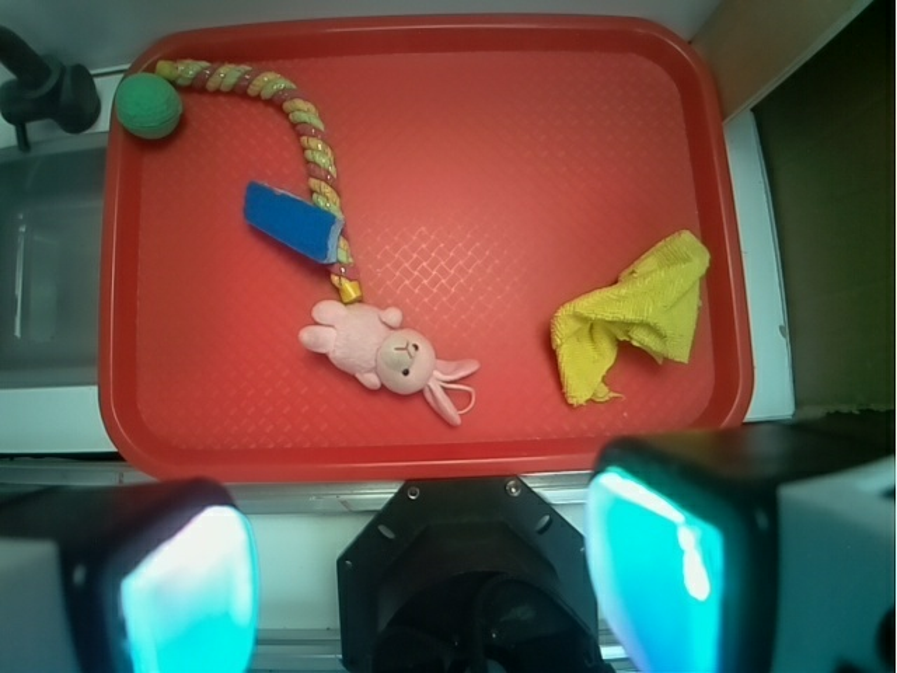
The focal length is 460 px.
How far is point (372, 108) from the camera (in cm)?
30.7
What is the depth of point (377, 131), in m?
0.305
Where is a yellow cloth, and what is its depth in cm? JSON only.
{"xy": [634, 314], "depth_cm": 24.7}
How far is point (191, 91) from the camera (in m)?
0.309
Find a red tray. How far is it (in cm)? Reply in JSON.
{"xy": [561, 170], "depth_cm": 30.6}
